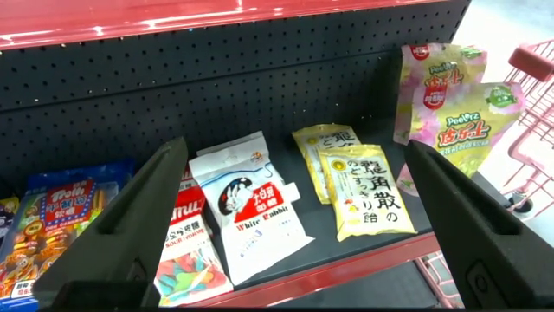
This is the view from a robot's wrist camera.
- Can you see whether the surface at (344, 239) or the surface at (335, 116) is farther from the camera?
= surface at (335, 116)
- The surface at (371, 184) nearer to the lens than the surface at (458, 185)?
= No
- In this photo, does the surface at (470, 56) lie less than 800 mm from the point the shot was taken from?
= Yes
- What's the depth of the surface at (374, 223) in this frame, in mm? A rough figure will do. Leave out the unit.
= 463
